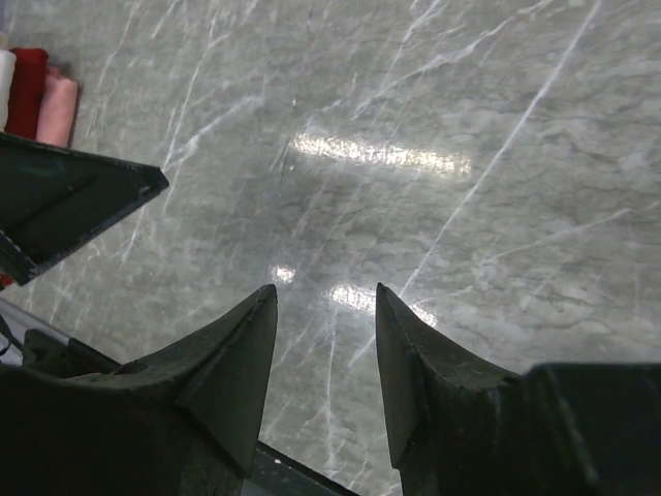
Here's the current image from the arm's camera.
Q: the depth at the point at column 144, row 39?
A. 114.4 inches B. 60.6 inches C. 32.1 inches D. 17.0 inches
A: D
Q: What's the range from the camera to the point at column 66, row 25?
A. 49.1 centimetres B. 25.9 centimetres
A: A
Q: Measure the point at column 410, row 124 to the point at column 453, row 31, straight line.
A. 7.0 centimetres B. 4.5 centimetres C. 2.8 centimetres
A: A
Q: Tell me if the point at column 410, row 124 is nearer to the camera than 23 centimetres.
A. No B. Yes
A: A
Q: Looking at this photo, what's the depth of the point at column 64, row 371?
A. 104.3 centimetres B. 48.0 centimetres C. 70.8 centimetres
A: B
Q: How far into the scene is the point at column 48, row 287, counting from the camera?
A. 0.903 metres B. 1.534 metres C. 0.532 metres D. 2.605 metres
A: C
